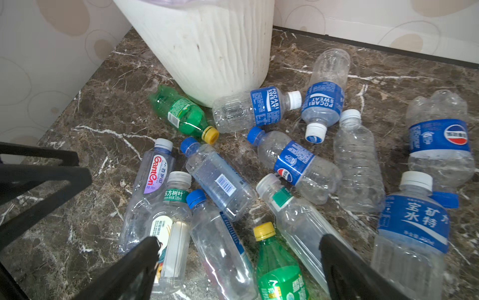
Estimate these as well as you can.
1. Swiping the white-capped bottle at pixel (321,109) toward the gripper: left or right, from the camera's view?
[1] right
[2] left
[2]
2. Cropping away the half of the image with the white-capped bottle at pixel (321,109), which half would be kept, right or left?
[1] right
[2] left
[2]
